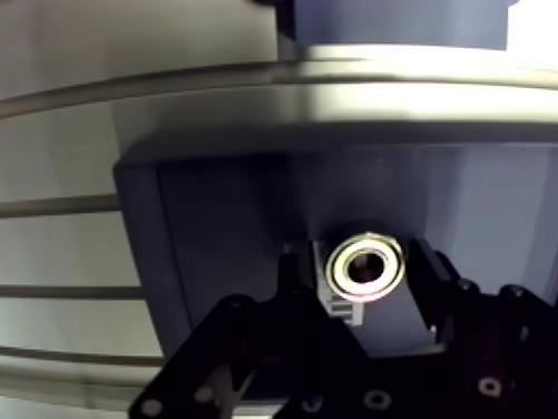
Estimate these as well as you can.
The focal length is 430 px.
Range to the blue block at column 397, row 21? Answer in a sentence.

From the viewpoint of this photo, the blue block at column 397, row 21 is 12.3cm away.

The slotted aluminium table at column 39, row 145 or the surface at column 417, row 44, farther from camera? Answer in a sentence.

Of the slotted aluminium table at column 39, row 145 and the surface at column 417, row 44, the one with the larger depth is the slotted aluminium table at column 39, row 145.

